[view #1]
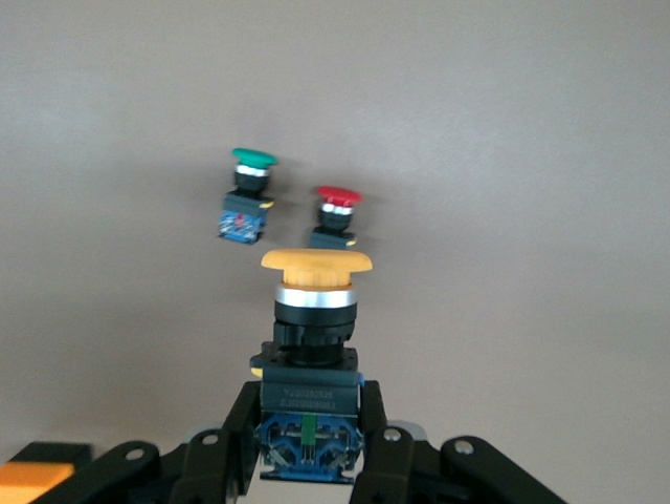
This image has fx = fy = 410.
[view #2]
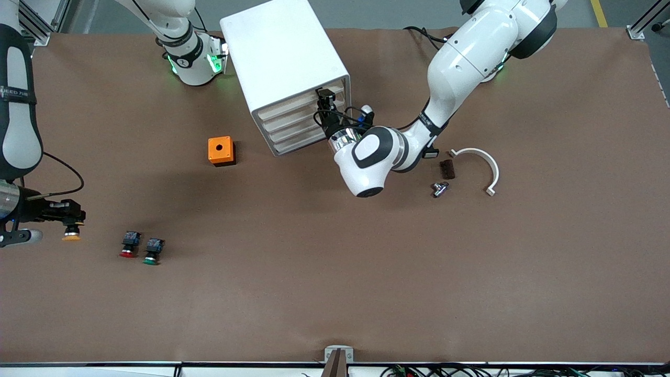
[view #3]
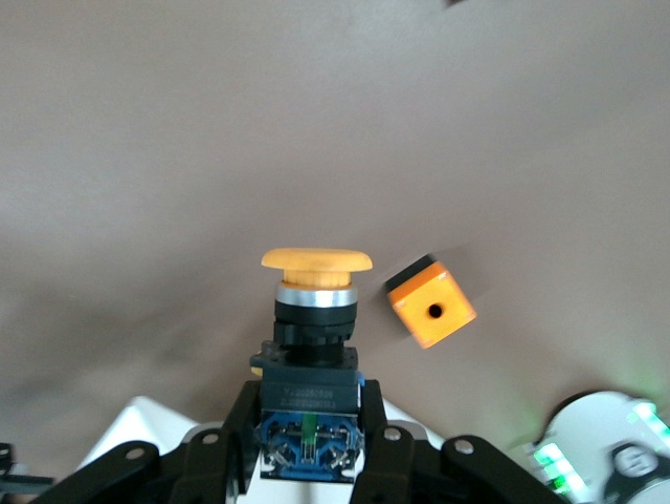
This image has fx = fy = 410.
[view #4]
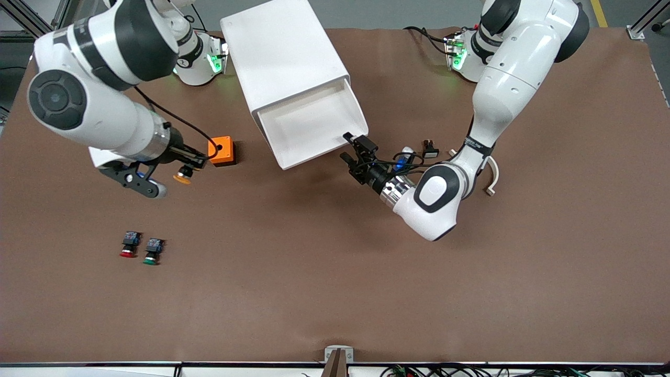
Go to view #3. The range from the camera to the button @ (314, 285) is 5.6 in.
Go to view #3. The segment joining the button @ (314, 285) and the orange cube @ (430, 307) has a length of 15.0 in.
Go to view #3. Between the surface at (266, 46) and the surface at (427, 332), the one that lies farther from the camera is the surface at (427, 332).
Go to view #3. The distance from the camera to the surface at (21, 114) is 17.1 in.
